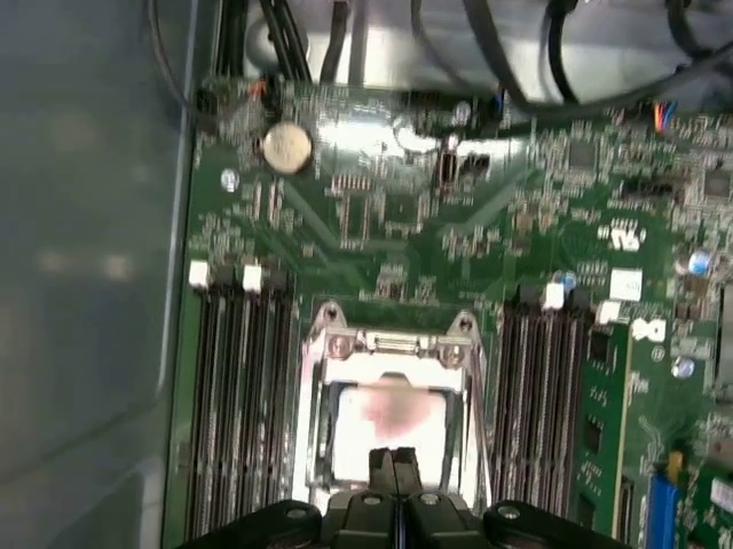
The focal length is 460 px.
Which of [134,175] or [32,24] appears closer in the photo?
[32,24]

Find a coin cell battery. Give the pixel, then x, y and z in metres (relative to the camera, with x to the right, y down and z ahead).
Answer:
(288, 148), at (-0.031, -0.054, 0.185)

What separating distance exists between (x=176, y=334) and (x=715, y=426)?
0.23 m

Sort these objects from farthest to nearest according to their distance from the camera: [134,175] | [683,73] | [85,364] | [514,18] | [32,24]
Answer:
[514,18] > [683,73] > [134,175] > [85,364] > [32,24]

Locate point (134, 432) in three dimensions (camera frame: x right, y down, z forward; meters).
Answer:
(-0.084, 0.056, 0.165)

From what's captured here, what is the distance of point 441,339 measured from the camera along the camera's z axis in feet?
0.61

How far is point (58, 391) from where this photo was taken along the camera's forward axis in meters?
0.12

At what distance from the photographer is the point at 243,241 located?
191mm

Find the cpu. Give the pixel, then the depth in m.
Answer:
(384, 427), 0.182 m

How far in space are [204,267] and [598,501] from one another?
0.17 metres

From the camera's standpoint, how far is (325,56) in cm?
20.5

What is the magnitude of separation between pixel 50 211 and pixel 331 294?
0.10 m

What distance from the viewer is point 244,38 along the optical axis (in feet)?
0.68

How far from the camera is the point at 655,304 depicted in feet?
0.62

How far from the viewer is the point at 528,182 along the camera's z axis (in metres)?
0.19

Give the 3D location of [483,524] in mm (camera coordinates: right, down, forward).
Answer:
(28, 58, 106)

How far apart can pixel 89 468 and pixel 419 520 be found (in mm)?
104

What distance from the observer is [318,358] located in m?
0.19
